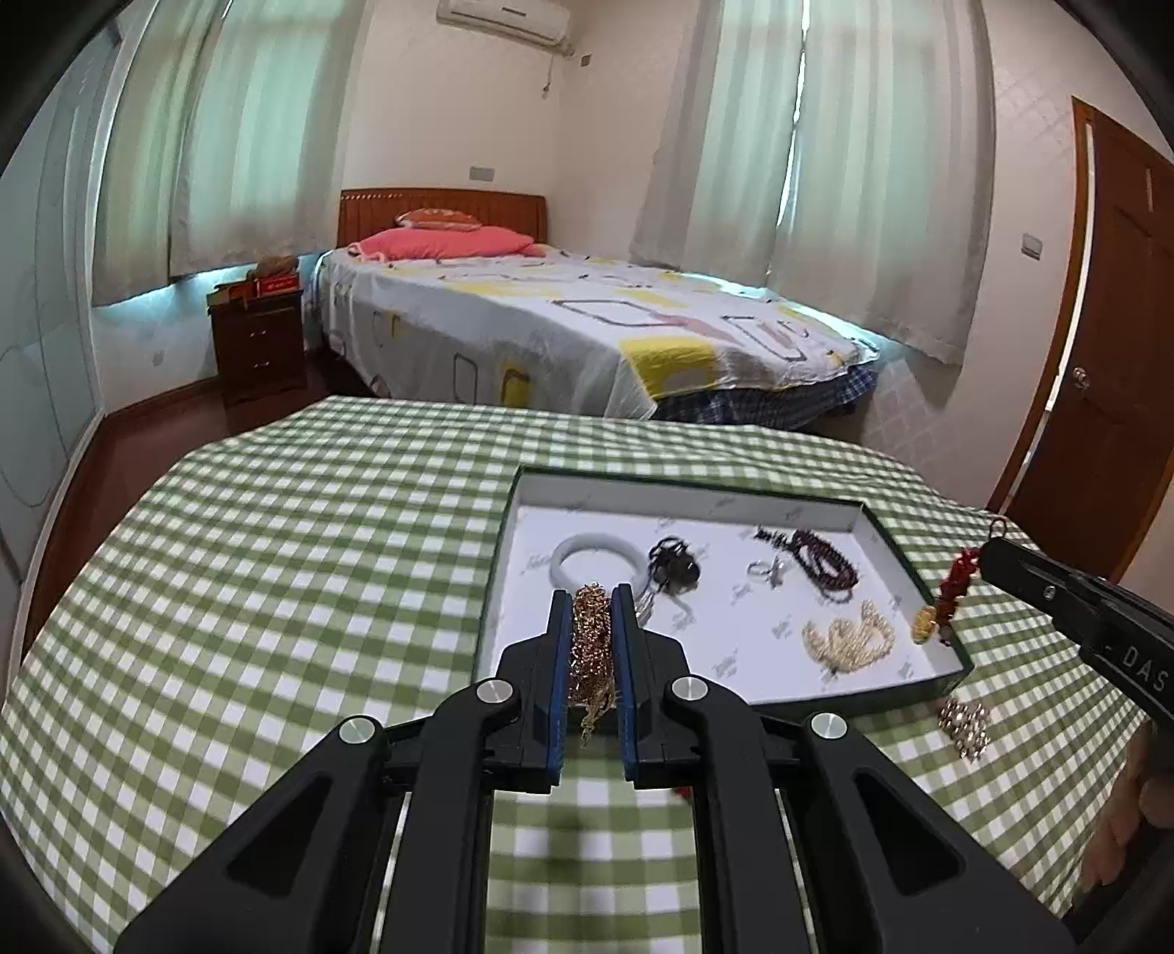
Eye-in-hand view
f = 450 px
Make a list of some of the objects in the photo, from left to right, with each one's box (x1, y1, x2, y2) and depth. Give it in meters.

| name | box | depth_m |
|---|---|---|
| brown wooden nightstand | [209, 289, 307, 405] | 1.489 |
| bed | [314, 189, 877, 429] | 0.668 |
| pink pillow | [348, 226, 544, 262] | 1.672 |
| white shallow box | [476, 467, 972, 718] | 0.281 |
| white bangle | [550, 534, 649, 601] | 0.303 |

